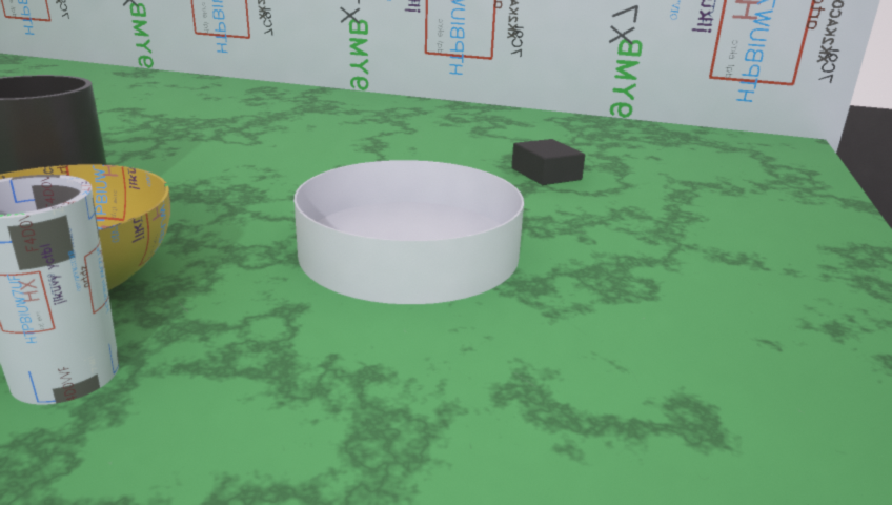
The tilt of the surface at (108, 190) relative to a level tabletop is 76°.
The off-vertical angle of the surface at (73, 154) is 0°.
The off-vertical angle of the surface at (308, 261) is 0°.
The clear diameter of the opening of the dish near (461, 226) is 4.8 inches.
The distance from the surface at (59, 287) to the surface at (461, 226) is 8.8 inches.
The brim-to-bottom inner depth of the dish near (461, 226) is 1.1 inches.
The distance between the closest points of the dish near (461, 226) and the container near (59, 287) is 3.9 inches.
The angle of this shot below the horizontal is 25°.
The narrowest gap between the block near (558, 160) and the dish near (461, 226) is 3.4 inches.
